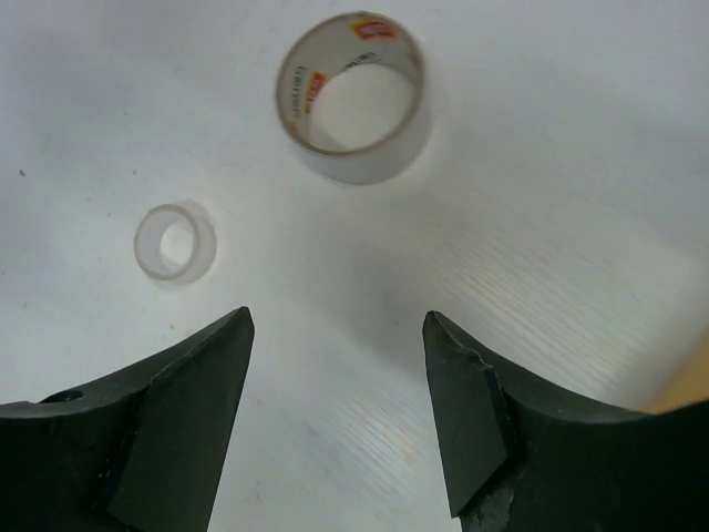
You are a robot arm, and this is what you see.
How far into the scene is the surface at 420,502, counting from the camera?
24.2 centimetres

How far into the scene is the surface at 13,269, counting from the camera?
32.9 centimetres

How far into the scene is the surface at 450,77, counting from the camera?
26.3 centimetres

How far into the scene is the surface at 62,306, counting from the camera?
31.4 centimetres

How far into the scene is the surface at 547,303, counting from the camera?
23.7 centimetres

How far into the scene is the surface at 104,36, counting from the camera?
33.2 centimetres

